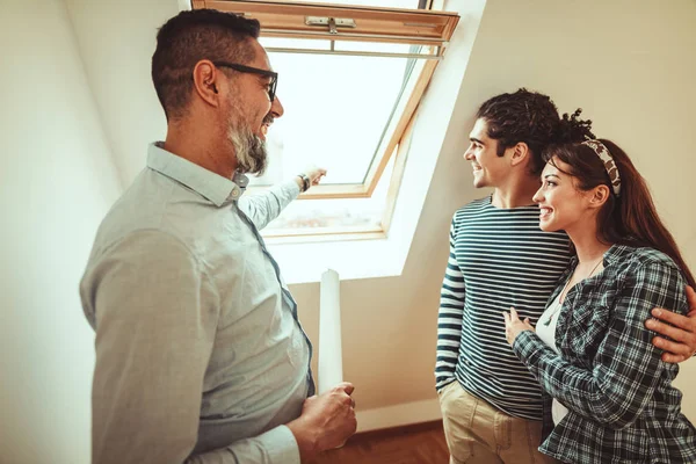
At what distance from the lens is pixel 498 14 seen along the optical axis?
3.60 feet

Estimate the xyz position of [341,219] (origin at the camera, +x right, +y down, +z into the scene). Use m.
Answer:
(-0.04, -0.07, 2.04)

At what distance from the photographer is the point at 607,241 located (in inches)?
39.9

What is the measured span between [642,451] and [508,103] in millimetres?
1037

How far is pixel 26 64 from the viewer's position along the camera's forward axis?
0.82m

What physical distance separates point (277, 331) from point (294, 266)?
3.10ft

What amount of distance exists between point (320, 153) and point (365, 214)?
441mm

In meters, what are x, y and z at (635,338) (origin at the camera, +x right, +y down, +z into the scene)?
(0.63, 0.23, 0.80)

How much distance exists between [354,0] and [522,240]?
1.02m

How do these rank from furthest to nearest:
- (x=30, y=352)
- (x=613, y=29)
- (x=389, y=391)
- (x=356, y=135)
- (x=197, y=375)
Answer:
(x=389, y=391), (x=356, y=135), (x=613, y=29), (x=30, y=352), (x=197, y=375)

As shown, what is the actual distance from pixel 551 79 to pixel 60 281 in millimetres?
1678

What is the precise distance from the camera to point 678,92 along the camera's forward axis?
1.44 meters

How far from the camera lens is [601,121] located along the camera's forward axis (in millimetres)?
1466

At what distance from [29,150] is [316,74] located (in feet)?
3.42

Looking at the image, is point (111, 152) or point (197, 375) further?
point (111, 152)

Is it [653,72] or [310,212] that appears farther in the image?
[310,212]

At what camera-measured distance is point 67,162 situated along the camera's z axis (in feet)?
3.22

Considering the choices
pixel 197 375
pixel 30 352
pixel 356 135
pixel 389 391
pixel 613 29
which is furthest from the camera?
pixel 389 391

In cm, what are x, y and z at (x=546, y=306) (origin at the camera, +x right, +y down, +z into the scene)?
(65, 24, 118)

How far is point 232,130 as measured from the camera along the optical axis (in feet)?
2.74

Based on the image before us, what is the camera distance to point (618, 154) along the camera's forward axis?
102 cm

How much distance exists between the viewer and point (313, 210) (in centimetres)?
202
